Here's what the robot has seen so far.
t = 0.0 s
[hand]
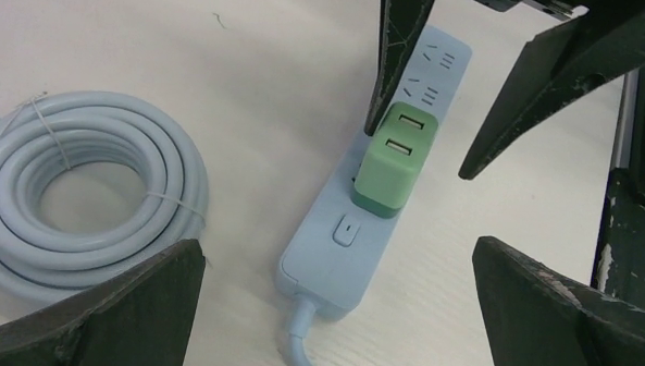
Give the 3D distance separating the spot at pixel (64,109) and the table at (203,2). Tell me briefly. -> Somewhere around 0.157 meters.
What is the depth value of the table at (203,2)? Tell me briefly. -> 0.348 meters, roughly.
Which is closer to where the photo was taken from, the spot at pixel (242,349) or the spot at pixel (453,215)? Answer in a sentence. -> That would be the spot at pixel (242,349).
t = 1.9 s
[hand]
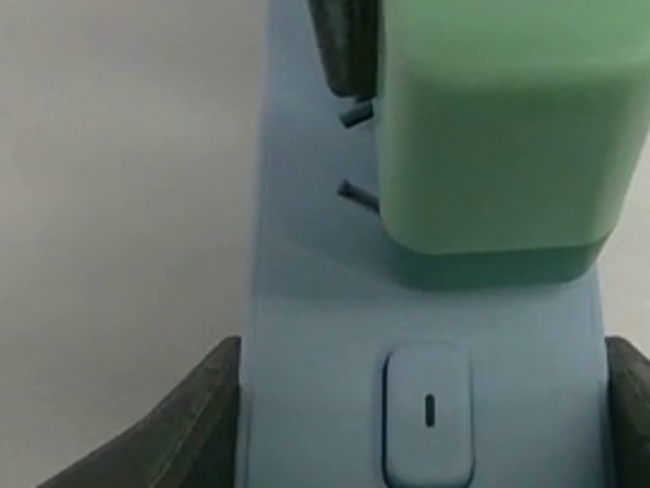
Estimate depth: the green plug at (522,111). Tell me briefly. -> 0.090 meters from the camera.
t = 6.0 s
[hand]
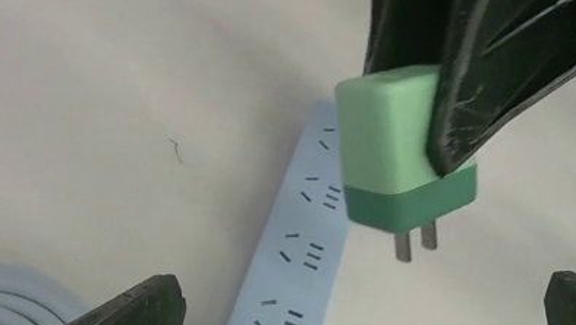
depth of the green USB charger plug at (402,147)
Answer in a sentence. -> Its depth is about 0.179 meters.
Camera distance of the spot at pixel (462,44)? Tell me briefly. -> 0.180 meters or so.
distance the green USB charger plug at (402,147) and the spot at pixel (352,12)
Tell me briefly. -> Estimated: 0.355 meters.
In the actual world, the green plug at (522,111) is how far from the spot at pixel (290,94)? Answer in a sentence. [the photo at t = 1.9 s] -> That's roughly 0.047 meters.
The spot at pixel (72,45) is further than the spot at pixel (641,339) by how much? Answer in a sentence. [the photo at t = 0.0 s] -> The spot at pixel (72,45) is 0.234 meters farther back.
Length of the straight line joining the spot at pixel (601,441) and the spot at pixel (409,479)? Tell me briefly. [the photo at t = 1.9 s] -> approx 0.022 meters
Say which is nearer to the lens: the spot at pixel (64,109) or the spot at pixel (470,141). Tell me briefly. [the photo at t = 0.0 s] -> The spot at pixel (64,109), by the look of it.
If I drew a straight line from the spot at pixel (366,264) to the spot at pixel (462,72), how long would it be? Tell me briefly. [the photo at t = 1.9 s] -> ~0.040 meters
